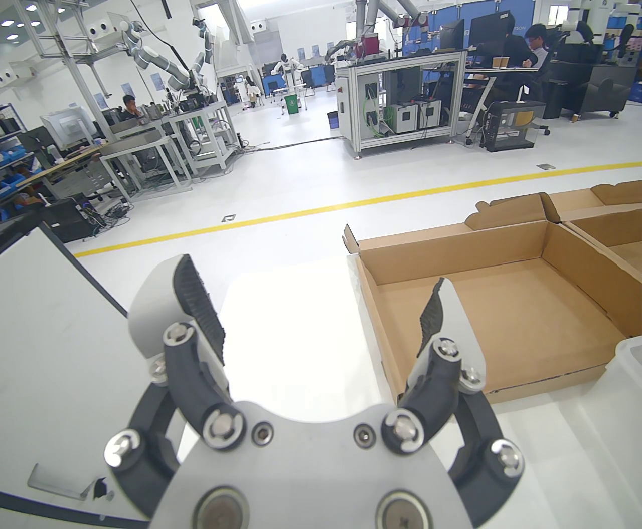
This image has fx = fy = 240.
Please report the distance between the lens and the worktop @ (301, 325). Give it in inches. ~14.9 inches
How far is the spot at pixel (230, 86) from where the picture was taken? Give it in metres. ~5.769 metres
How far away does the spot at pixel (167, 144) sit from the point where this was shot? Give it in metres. ~3.119 metres
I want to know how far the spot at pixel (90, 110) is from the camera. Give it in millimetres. ~3033 millimetres
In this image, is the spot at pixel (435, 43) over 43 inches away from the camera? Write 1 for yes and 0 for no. 1
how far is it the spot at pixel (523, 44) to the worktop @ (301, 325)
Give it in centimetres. ~398.4 centimetres
